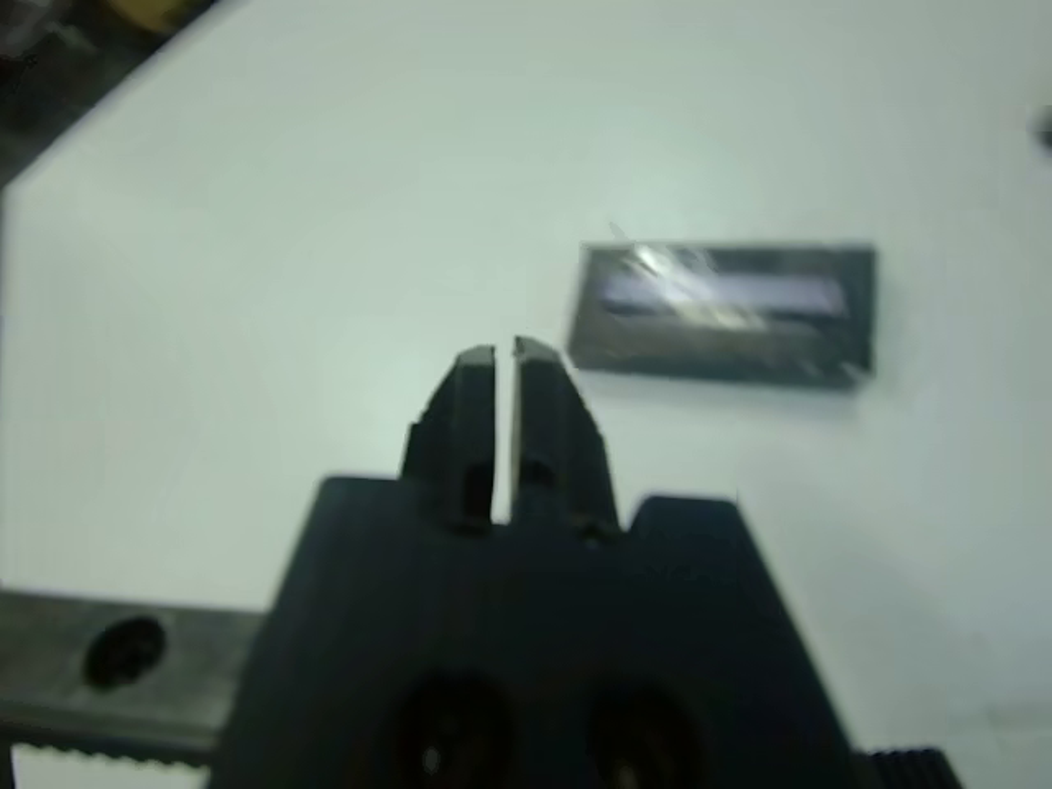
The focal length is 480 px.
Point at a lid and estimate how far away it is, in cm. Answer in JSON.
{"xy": [724, 313], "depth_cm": 19.3}
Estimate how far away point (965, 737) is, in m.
0.152
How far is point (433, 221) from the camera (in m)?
0.292
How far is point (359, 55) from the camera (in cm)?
36.7
